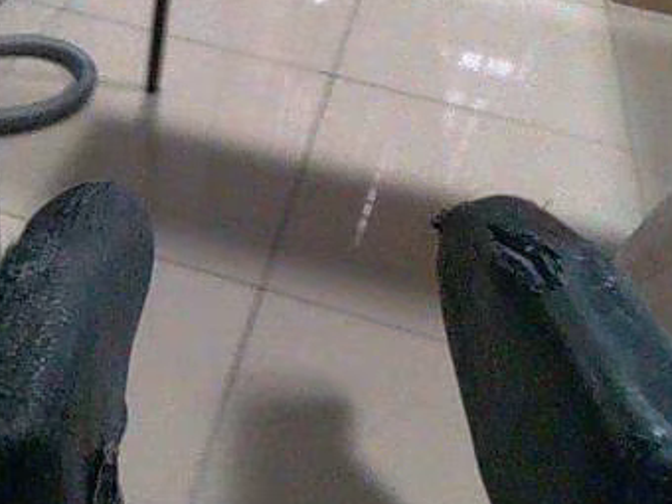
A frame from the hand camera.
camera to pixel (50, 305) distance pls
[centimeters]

Close to 6.8 cm.

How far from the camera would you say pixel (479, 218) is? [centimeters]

Pixel (479, 218) sits about 9.0 cm away.

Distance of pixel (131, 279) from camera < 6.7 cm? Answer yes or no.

No

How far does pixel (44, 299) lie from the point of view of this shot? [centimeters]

6.9 cm or so.

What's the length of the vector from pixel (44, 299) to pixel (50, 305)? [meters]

I get 0.001 m.

